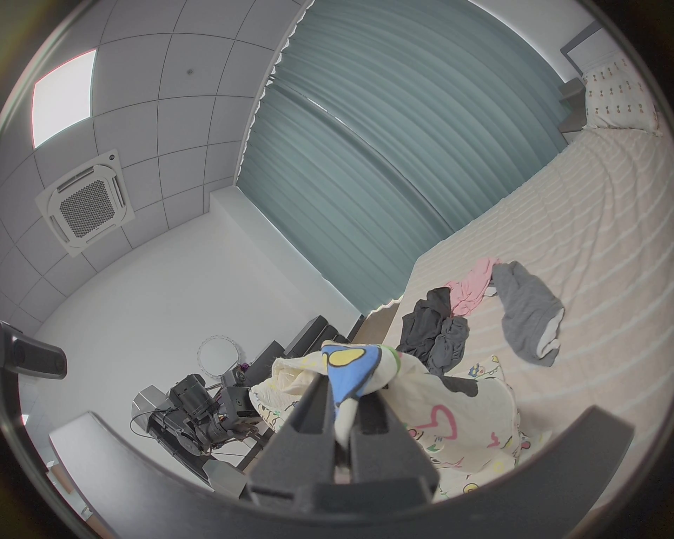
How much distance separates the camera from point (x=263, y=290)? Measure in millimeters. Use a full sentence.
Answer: Point (x=263, y=290) sits 2403 millimeters from the camera.
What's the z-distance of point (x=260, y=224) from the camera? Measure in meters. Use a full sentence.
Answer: Seen from the camera, point (x=260, y=224) lies at a depth of 2.453 meters.
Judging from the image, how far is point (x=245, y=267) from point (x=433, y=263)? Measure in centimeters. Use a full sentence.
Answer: A string stretched from point (x=245, y=267) to point (x=433, y=263) would measure 232.4 centimeters.
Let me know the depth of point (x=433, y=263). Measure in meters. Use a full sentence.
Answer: The camera is separated from point (x=433, y=263) by 1.151 meters.
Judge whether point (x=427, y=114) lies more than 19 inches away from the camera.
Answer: yes
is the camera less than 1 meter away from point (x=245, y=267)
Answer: no
